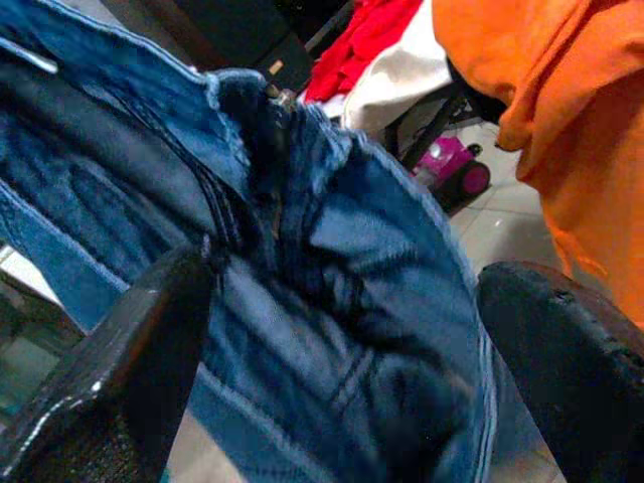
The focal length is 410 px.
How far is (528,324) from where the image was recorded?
81 millimetres

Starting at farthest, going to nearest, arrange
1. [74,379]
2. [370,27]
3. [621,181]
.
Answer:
1. [370,27]
2. [621,181]
3. [74,379]

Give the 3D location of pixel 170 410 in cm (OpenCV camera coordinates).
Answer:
(-2.7, 3.2, 7.3)

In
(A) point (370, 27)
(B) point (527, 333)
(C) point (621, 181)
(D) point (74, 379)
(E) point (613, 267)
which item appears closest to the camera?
(D) point (74, 379)

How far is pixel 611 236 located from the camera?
28.0cm

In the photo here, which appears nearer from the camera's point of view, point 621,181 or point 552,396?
point 552,396

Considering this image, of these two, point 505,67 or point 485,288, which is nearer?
point 485,288

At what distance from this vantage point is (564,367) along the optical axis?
7.1 centimetres

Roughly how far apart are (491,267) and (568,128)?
21.6 centimetres

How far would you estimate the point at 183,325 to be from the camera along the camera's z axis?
0.079 m

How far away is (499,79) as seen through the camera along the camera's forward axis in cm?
26.4

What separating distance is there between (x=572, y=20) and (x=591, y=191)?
124mm

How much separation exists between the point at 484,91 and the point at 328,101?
0.342 meters

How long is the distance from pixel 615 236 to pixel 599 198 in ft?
0.099

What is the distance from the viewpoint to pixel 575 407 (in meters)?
0.068

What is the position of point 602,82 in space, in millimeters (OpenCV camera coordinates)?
(138, -75, 196)

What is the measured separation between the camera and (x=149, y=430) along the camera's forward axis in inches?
2.57

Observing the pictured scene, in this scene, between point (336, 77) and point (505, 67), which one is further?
point (336, 77)

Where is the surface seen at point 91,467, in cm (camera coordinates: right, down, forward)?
(-3.2, 3.2, 5.6)

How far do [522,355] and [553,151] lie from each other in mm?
251

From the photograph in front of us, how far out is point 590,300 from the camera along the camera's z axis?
71mm

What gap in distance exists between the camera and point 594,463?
66 mm

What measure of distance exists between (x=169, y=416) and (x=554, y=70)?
243 millimetres
